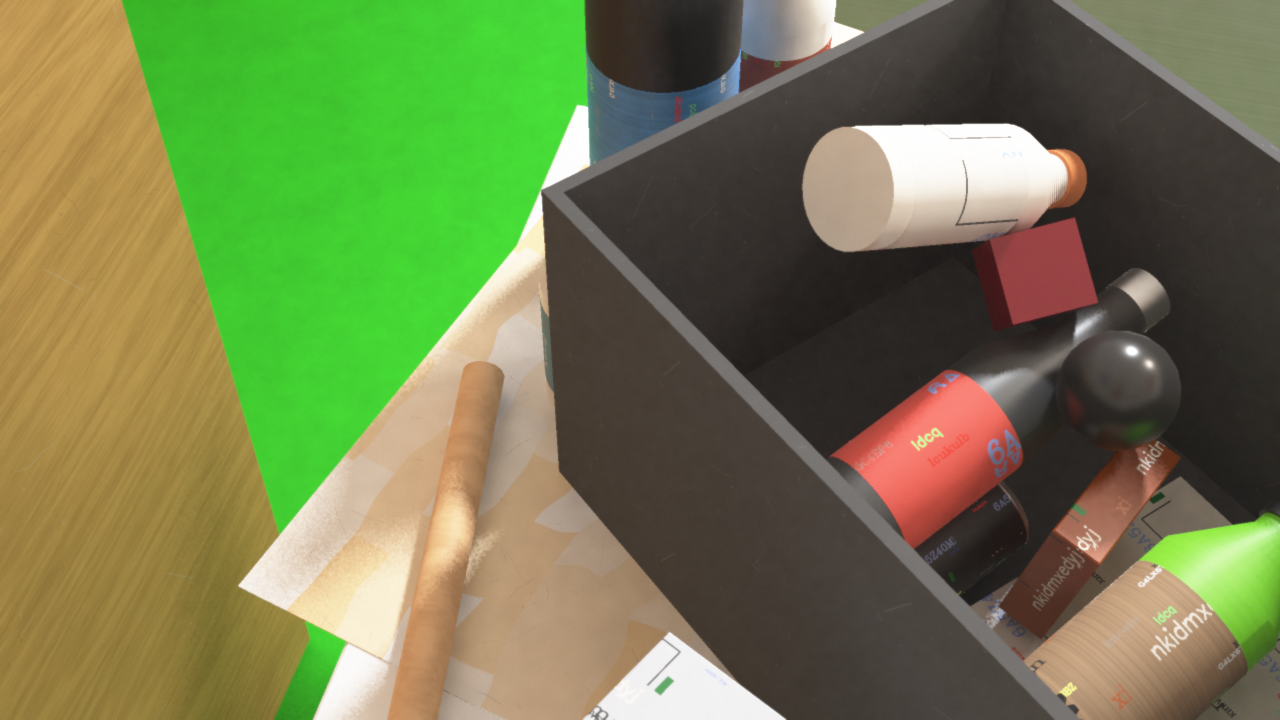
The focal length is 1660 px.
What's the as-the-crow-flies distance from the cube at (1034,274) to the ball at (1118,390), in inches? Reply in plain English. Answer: Straight-line distance, the cube at (1034,274) to the ball at (1118,390): 2.9 inches.
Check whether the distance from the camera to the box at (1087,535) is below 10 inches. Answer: No.
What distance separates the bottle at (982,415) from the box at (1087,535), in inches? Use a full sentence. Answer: The segment joining the bottle at (982,415) and the box at (1087,535) has a length of 2.9 inches.
